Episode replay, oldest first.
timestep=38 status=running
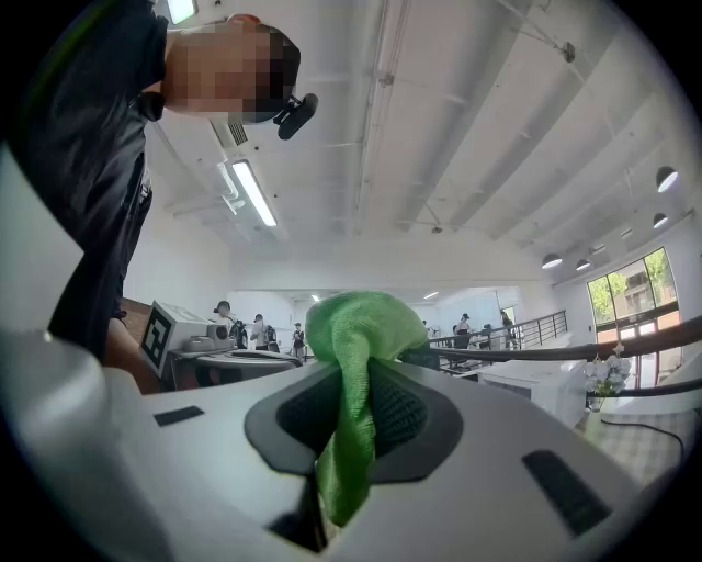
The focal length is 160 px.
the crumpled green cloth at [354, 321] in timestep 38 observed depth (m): 0.1
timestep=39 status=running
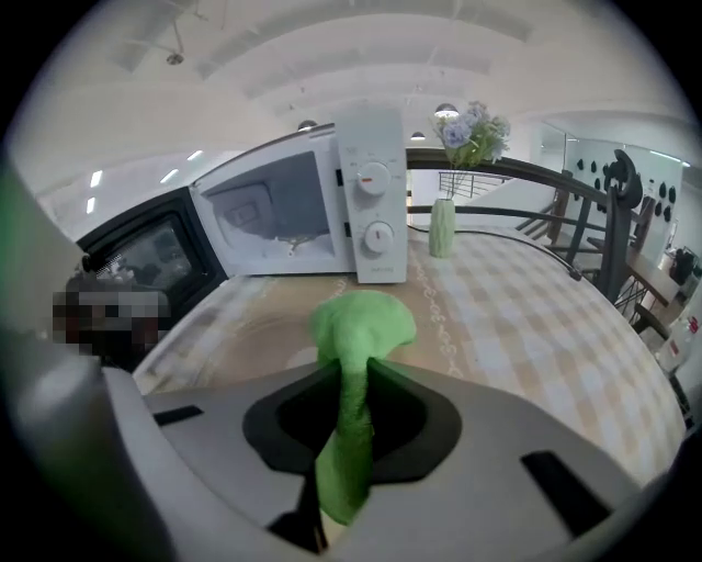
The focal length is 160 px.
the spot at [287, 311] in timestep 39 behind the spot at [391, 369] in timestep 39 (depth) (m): 0.2
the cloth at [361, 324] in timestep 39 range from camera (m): 0.1
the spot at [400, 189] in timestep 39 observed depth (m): 0.2
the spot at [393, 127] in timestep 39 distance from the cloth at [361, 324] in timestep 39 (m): 0.2
